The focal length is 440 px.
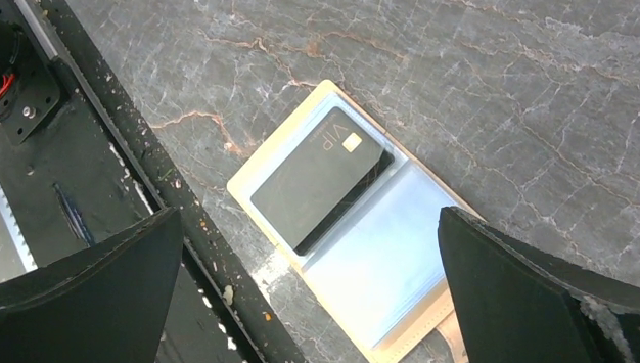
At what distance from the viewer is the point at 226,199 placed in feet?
1.035

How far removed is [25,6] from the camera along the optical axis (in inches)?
17.37

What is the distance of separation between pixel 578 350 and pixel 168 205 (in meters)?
0.311

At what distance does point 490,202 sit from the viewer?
253 millimetres

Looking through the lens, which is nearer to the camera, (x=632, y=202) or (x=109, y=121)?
(x=632, y=202)

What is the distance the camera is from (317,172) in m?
0.283

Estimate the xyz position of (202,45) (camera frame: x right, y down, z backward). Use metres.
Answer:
(-0.093, -0.109, -0.347)

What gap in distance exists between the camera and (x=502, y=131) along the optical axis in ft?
0.845

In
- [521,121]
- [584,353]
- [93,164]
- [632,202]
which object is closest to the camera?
[584,353]

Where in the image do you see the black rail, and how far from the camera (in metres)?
(118, 174), 0.354 metres

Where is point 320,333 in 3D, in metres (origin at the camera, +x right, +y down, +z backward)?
(0.000, 0.094, -0.275)

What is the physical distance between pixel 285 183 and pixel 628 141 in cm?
19.6

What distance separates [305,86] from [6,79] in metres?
0.300

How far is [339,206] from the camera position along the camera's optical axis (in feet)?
0.903

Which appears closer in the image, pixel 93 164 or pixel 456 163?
pixel 456 163

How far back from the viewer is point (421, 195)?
257mm

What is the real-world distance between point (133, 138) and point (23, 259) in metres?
0.142

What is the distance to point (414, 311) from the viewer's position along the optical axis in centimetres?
24.8
